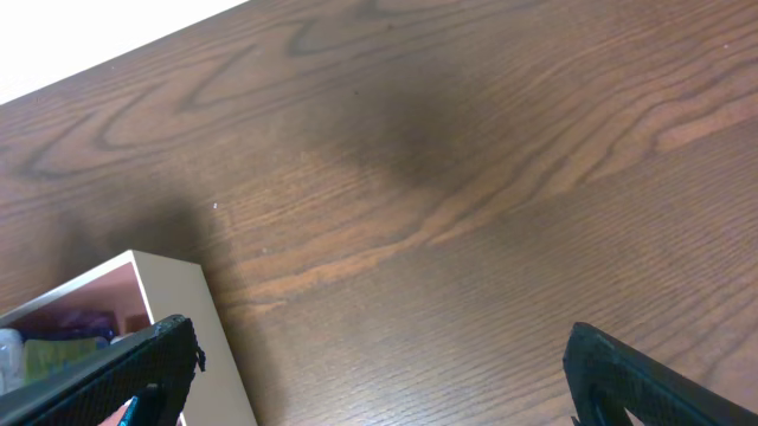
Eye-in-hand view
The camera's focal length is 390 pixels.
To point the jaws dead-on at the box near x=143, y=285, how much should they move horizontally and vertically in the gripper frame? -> left: 16.9 cm, down: 9.3 cm
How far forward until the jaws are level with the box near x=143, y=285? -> 15.6 cm
